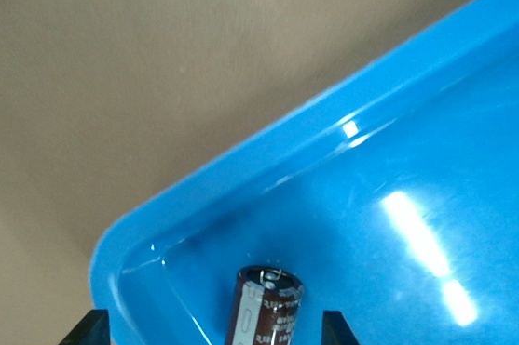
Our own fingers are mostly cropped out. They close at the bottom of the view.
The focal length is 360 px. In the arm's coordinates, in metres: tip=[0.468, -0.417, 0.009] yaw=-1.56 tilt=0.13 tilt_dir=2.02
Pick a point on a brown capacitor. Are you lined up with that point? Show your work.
Brown capacitor: pixel (265, 326)
Where the gripper would land: (222, 312)
Gap right in the image ≈ 0.023 m
Gap up in the image ≈ 0.010 m, ignoring height (the point only appears below the landing spot because of the viewpoint)
Image right, in the arm's axes = (cos(yaw), sin(yaw)) = (cos(-1.56), sin(-1.56)) = (0.011, -1.000)
Image up, in the arm's axes = (-sin(yaw), cos(yaw)) = (1.000, 0.011)
Move = gap right × image right + gap up × image up = 0.023 × (0.011, -1.000) + 0.010 × (1.000, 0.011) = (0.010, -0.023) m
New position = tip + move = (0.468, -0.417) + (0.010, -0.023) = (0.478, -0.440) m
Length of the move = √(0.010² + (-0.023)²) = 0.025 m
Lined up (within 0.02 m)? 0.025 ≥ 0.02, so no
